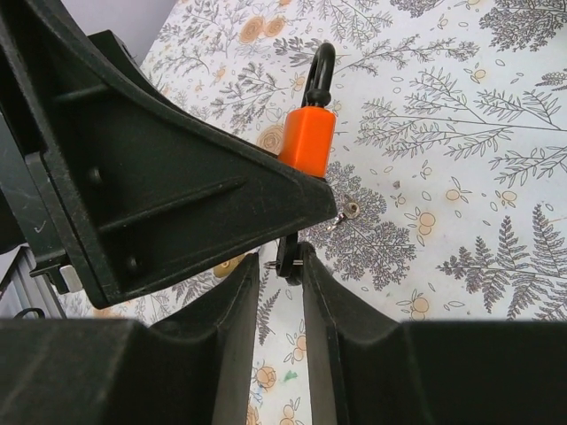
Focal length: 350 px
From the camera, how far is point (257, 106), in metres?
about 0.388m
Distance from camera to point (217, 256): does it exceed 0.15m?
no
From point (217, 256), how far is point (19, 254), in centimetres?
about 69.6cm
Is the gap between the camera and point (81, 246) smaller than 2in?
no
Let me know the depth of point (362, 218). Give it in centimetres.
about 27.6cm
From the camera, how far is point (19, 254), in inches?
about 24.9in
